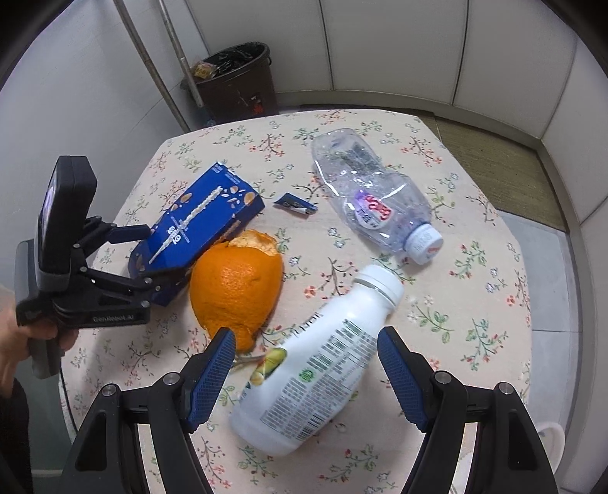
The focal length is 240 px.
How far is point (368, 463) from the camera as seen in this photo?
0.124m

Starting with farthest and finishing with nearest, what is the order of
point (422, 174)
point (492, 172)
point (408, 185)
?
point (492, 172)
point (422, 174)
point (408, 185)

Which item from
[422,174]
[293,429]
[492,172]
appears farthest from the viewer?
[492,172]

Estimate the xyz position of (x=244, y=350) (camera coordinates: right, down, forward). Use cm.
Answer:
(-5.0, 8.6, 18.1)

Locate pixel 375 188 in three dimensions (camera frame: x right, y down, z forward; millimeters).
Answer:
(67, -56, 213)

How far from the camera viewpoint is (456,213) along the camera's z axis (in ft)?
0.691

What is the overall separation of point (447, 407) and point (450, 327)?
0.454ft

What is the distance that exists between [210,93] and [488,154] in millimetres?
824

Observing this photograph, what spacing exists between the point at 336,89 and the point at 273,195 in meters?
0.625

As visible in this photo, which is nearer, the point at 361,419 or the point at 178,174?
the point at 361,419

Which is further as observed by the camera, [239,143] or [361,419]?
[239,143]

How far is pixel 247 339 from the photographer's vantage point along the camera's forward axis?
0.173m

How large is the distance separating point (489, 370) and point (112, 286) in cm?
31.8

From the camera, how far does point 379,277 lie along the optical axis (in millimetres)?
157

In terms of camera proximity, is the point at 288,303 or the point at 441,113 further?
the point at 441,113

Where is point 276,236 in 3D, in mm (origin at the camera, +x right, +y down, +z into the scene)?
(-27, -10, 231)

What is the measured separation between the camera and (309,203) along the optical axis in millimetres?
238

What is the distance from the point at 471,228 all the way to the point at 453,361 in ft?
0.438

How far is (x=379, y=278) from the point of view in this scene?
0.156 m

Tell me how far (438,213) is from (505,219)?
0.461 meters

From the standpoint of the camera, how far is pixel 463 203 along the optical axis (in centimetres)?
21.4

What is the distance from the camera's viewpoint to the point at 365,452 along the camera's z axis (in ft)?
0.426

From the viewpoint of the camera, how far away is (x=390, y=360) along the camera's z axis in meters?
0.088
